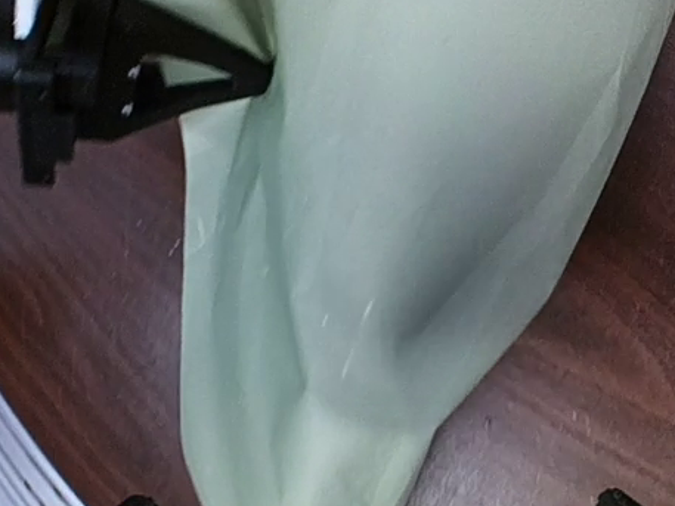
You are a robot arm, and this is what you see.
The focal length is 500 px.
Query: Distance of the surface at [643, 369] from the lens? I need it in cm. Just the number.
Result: 16.6
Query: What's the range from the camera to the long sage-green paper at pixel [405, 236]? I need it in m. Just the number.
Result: 0.121
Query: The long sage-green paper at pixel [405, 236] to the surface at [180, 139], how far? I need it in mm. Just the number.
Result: 163
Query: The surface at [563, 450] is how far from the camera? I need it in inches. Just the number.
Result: 6.9
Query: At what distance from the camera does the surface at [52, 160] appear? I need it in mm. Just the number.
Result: 164
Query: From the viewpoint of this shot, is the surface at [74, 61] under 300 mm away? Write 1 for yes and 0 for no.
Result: 1
